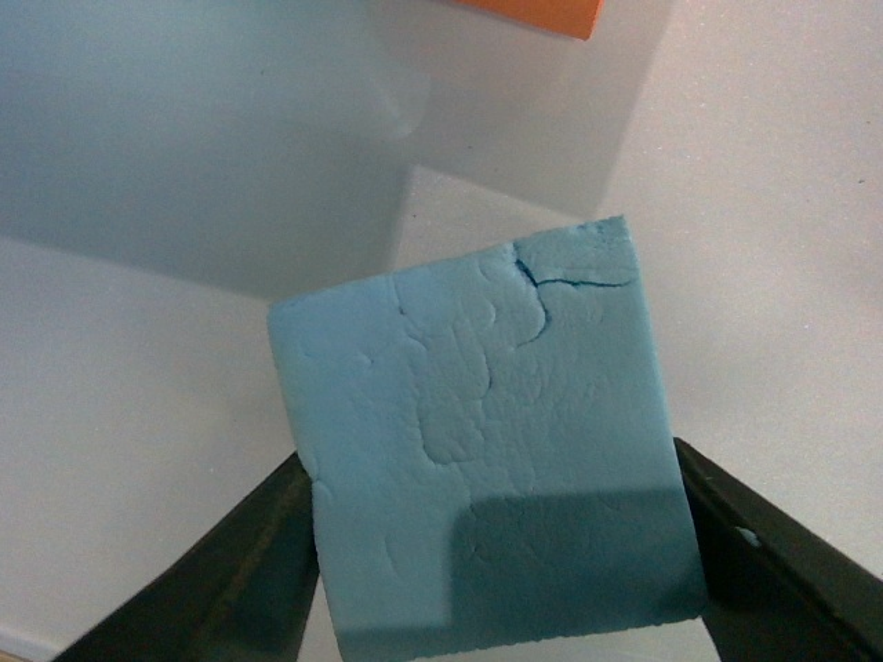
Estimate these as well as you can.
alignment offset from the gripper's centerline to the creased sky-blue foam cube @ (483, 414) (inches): left by 0.1, up by 0.6
